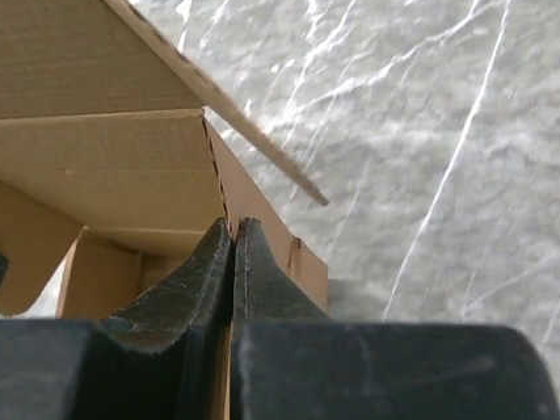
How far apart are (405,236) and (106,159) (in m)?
0.183

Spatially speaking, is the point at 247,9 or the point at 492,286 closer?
the point at 492,286

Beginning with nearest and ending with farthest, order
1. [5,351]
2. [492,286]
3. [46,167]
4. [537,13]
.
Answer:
[5,351]
[46,167]
[492,286]
[537,13]

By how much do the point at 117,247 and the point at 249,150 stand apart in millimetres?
102

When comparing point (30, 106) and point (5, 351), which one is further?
point (30, 106)

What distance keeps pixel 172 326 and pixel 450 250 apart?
23.3 centimetres

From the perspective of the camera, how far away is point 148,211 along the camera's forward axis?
203 millimetres

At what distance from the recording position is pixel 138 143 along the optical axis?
143mm

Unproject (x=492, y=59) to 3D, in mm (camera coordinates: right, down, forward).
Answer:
(130, -92, 316)

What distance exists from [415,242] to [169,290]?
216 mm

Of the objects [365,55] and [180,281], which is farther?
[365,55]

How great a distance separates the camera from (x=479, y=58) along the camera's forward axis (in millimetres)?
318

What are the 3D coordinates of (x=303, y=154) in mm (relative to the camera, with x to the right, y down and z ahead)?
(14, -34, 313)

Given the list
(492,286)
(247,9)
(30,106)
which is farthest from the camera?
(247,9)

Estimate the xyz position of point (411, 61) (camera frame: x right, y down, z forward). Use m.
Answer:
(0.083, -0.094, 0.323)

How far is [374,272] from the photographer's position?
0.285 m

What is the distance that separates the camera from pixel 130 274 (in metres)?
0.271

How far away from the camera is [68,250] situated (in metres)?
0.226

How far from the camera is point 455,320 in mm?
272

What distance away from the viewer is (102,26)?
0.092 meters

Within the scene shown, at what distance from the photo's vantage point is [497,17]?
32.5cm

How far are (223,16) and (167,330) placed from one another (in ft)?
1.056

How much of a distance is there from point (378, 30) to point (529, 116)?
107 millimetres
